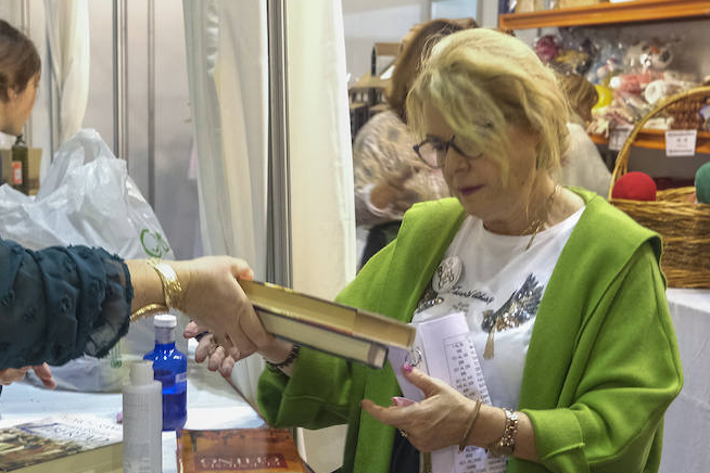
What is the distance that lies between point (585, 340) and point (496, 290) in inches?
8.1

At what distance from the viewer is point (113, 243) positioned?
116 inches

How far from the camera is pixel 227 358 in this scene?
2029 mm

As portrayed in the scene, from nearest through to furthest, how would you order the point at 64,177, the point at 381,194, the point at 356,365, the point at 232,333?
the point at 232,333
the point at 356,365
the point at 64,177
the point at 381,194

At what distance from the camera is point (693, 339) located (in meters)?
3.48

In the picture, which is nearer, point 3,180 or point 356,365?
point 356,365

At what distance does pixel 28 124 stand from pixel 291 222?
21.2 ft

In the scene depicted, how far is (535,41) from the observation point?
6171mm

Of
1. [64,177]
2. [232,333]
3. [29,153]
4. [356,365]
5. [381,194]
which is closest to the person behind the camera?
[232,333]

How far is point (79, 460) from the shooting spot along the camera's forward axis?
79.1 inches

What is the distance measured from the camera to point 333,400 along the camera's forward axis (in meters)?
2.16

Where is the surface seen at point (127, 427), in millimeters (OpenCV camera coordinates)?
(-354, 298, 1858)

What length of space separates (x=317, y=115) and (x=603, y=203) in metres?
0.64

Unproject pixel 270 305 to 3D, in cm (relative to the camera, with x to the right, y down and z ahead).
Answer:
(-12, 10, 175)

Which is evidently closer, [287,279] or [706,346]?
[287,279]

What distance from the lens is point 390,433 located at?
209cm

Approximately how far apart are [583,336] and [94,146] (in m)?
1.90

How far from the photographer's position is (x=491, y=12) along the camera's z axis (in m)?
8.35

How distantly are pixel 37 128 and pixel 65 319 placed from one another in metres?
7.22

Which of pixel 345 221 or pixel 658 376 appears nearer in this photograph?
pixel 658 376

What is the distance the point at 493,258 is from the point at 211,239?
840 millimetres

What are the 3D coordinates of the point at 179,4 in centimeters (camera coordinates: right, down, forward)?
(-103, -135, 718)

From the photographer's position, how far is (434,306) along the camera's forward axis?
215 centimetres
